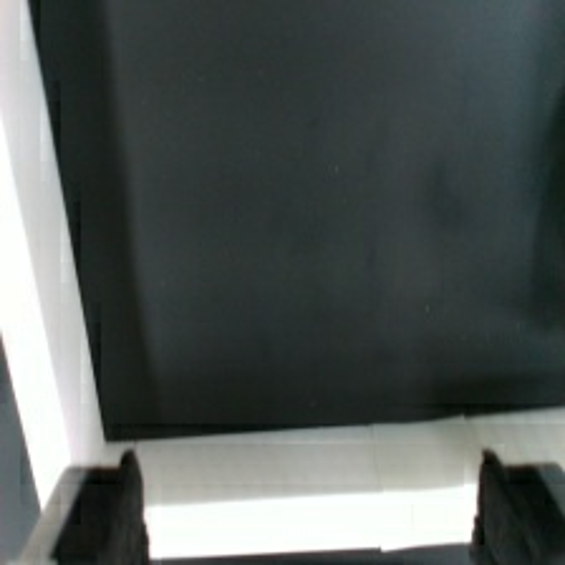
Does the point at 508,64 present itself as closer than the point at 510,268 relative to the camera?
Yes

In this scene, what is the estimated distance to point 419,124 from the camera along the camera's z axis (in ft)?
0.606

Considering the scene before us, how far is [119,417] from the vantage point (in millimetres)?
226

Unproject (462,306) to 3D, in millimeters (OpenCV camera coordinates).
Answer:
(91, 8, 207)

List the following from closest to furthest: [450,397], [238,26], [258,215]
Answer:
[238,26] → [258,215] → [450,397]

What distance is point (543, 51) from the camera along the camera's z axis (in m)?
0.176

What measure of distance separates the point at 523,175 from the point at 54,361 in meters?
0.225

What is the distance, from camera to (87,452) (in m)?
0.211

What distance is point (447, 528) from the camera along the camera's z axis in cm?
20.3

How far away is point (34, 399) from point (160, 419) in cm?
6.2

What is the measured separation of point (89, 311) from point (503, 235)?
0.212m

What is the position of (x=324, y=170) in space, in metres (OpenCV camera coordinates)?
(0.018, -0.029, 0.191)

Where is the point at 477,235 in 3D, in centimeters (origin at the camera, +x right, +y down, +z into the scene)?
(9.4, -1.2, 19.7)

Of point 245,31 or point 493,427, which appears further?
point 493,427

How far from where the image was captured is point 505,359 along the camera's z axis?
21.4 centimetres

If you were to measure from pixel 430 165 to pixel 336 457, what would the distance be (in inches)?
3.84

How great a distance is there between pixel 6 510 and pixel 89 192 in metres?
0.138

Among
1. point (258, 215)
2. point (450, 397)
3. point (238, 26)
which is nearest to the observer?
point (238, 26)

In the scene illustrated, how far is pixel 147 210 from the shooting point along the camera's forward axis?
19.7cm

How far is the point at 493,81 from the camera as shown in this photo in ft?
0.589

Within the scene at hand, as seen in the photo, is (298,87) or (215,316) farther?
(215,316)

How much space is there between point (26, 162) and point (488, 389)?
0.769 feet

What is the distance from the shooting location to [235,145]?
18.8cm
